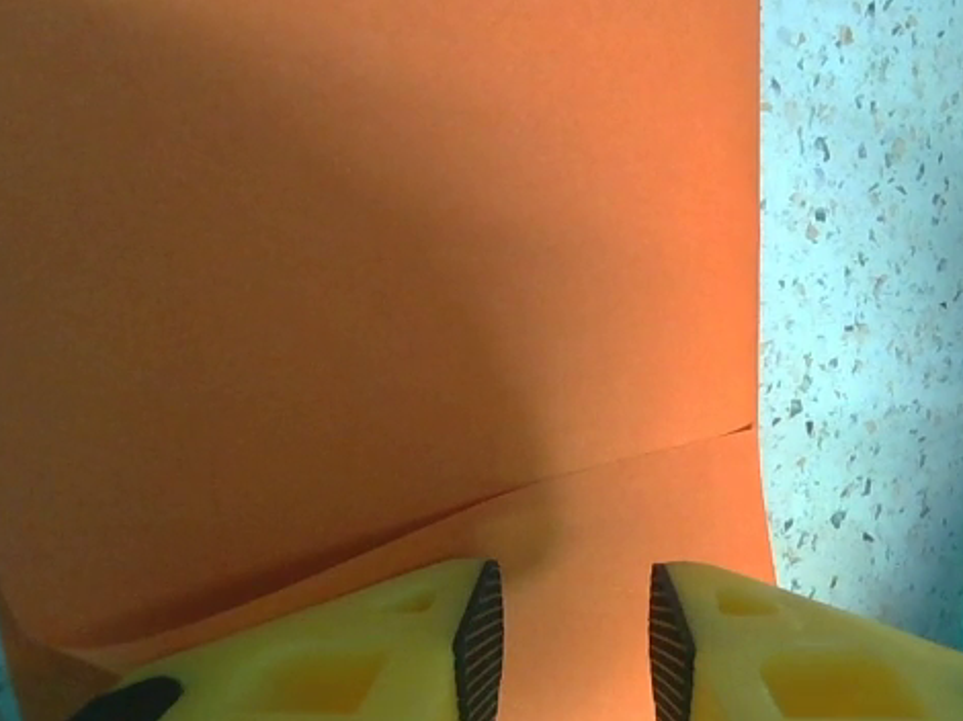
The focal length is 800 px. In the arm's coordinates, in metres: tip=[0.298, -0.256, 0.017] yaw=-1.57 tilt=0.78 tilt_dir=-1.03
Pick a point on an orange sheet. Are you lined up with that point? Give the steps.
Orange sheet: pixel (332, 173)
Spot straight below the gripper: (543, 581)
Gap right in the picture: about -0.025 m
Gap up in the picture: about 0.048 m
Picture right, in the arm's axes = (cos(yaw), sin(yaw)) = (cos(-1.57), sin(-1.57)) = (0.001, -1.000)
Picture up, in the arm's axes = (-sin(yaw), cos(yaw)) = (1.000, 0.001)
Move = gap right * picture right + gap up * picture up = -0.025 * (0.001, -1.000) + 0.048 * (1.000, 0.001) = (0.048, 0.025) m
Target = tip + move = (0.298, -0.256) + (0.048, 0.025) = (0.346, -0.231) m
Distance to move = sqrt(0.048^2 + 0.025^2) = 0.054 m
Lined up (within 0.02 m)? 0.054 >= 0.02, so no
